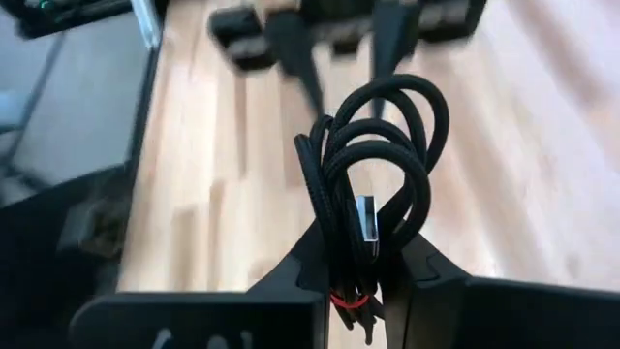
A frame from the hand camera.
Q: Of the spot at column 151, row 236 and the spot at column 545, row 230, which lies nearer to the camera?
A: the spot at column 545, row 230
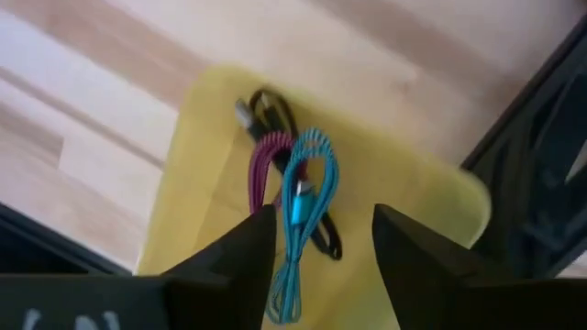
Q: Of the spot at column 263, row 127 and the spot at column 171, row 209, which lies nearer to the camera?
A: the spot at column 263, row 127
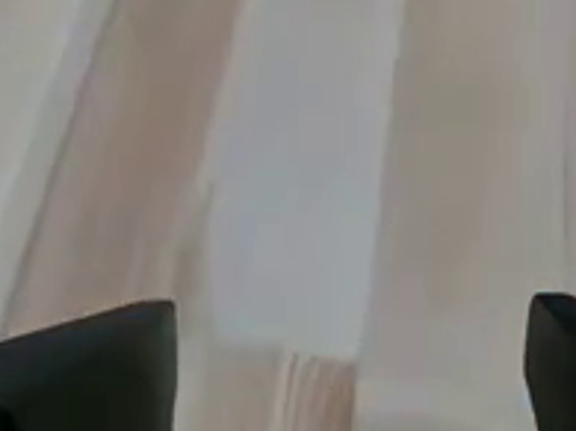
Q: Of the spot at column 261, row 370 and the spot at column 447, row 134, which lies nearer to the camera?
A: the spot at column 261, row 370
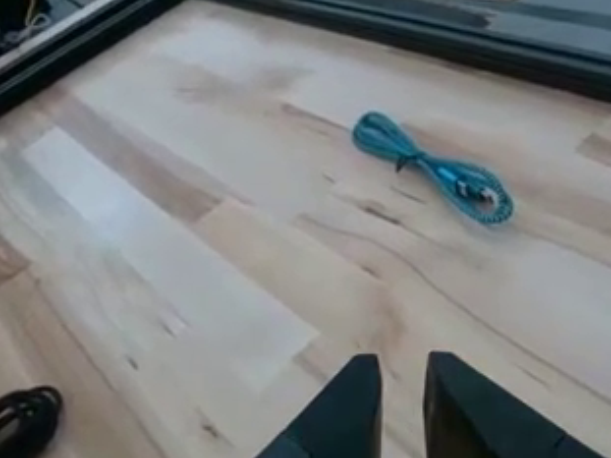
Q: Of the spot at column 333, row 209 and the spot at column 142, row 409, which lies nearer to the camera?
A: the spot at column 142, row 409
